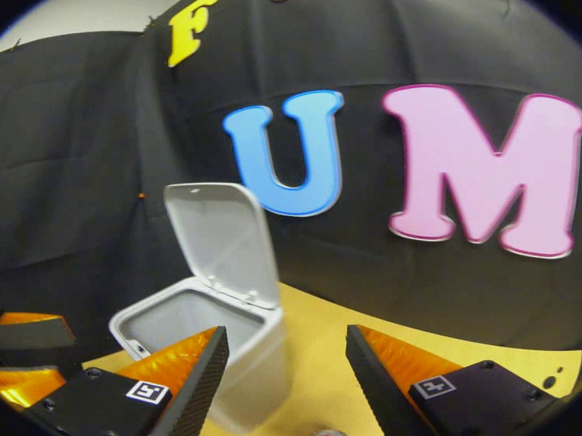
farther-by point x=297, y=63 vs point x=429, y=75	13.8 cm.
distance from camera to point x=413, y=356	9.2 cm.
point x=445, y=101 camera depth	30.7 cm.
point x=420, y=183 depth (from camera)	40.3 cm.
